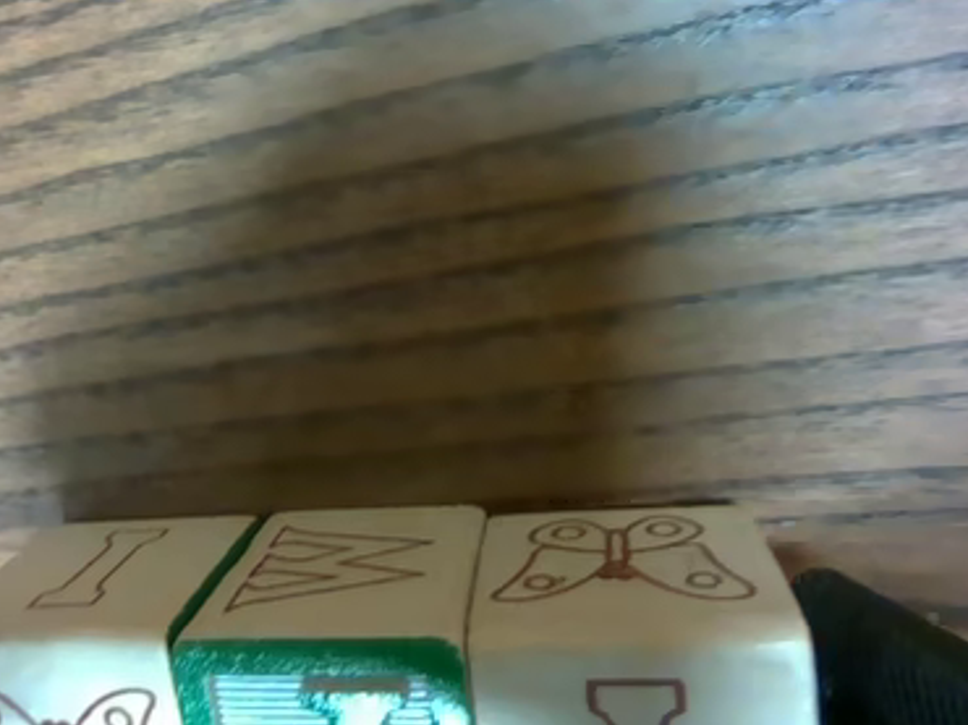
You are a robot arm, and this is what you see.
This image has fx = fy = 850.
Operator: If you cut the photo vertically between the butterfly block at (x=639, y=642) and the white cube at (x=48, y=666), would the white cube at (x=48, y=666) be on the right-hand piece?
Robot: no
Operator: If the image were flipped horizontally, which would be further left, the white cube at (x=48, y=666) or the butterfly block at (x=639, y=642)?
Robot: the butterfly block
